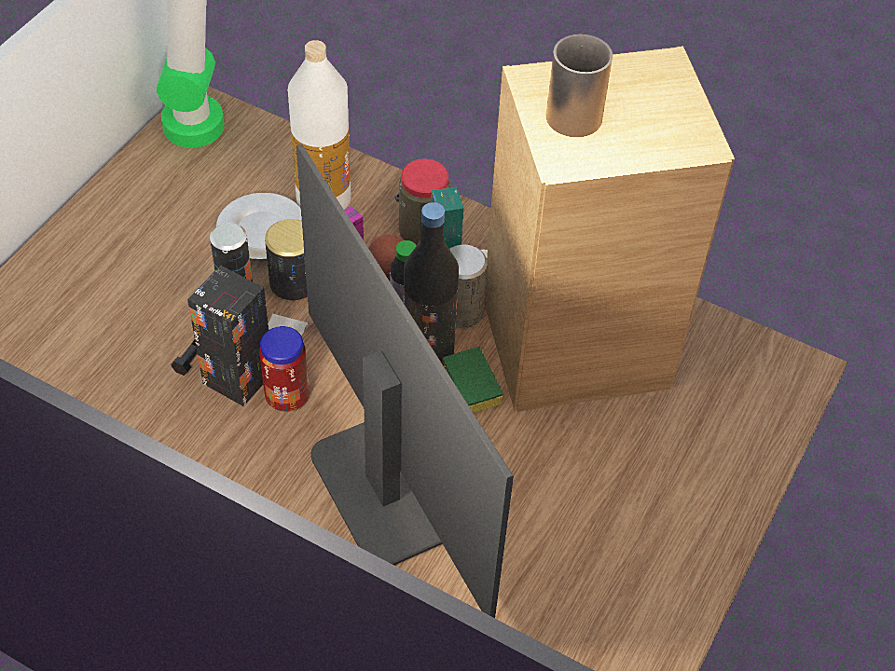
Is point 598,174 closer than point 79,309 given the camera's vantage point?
Yes

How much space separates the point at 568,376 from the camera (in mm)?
1945

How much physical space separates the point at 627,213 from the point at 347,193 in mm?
640

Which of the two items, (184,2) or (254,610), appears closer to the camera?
(254,610)

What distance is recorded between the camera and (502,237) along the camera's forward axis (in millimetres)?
1895

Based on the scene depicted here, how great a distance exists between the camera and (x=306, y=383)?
195.4cm

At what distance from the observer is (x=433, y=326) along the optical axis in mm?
1947

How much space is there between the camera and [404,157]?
3.209 m

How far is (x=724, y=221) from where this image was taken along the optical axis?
3.119m

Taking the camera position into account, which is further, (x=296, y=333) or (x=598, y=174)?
(x=296, y=333)

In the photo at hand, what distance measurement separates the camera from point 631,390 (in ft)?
6.580

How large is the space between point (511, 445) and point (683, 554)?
0.928ft

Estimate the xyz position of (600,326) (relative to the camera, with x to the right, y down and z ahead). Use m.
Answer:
(0.207, -0.012, 1.865)

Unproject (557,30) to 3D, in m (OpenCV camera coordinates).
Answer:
(0.280, -0.773, 3.505)

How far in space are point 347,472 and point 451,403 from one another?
431mm

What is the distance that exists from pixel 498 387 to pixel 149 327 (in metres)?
0.529

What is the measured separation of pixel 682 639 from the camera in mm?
1778
